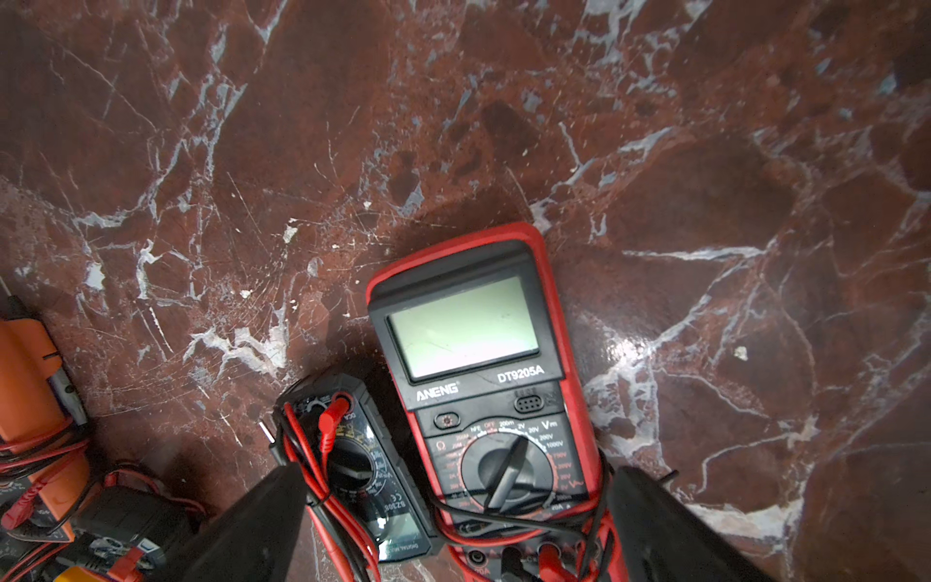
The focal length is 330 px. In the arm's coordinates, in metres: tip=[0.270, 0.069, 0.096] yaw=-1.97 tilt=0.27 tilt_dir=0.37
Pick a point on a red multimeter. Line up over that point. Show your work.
Red multimeter: pixel (484, 403)
Where the gripper would land: (480, 374)
Offset right in the image ~ 0.002 m
Offset up in the image ~ -0.014 m
Image right, in the arm's axes = (cos(yaw), sin(yaw)) = (cos(-1.97), sin(-1.97)) = (-0.389, -0.921)
Image up, in the arm's axes = (-sin(yaw), cos(yaw)) = (0.921, -0.389)
Move = offset right * image right + offset up * image up = 0.002 * (-0.389, -0.921) + (-0.014) * (0.921, -0.389) = (-0.014, 0.004) m
Target = tip + move = (0.270, 0.069) + (-0.014, 0.004) = (0.256, 0.073) m
Length of the move = sqrt((-0.014)**2 + 0.004**2) = 0.015 m
Lined up before moving (within 0.02 m)? 0.015 < 0.02, so yes
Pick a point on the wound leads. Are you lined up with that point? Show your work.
Wound leads: pixel (503, 531)
Where the gripper would land: (480, 374)
Offset right in the image ~ 0.014 m
Offset up in the image ~ -0.075 m
Image right, in the arm's axes = (cos(yaw), sin(yaw)) = (cos(-1.97), sin(-1.97)) = (-0.389, -0.921)
Image up, in the arm's axes = (-sin(yaw), cos(yaw)) = (0.921, -0.389)
Move = offset right * image right + offset up * image up = 0.014 * (-0.389, -0.921) + (-0.075) * (0.921, -0.389) = (-0.075, 0.016) m
Target = tip + move = (0.270, 0.069) + (-0.075, 0.016) = (0.195, 0.085) m
Length of the move = sqrt((-0.075)**2 + 0.016**2) = 0.077 m
Lined up (within 0.02 m)? 0.077 >= 0.02, so no
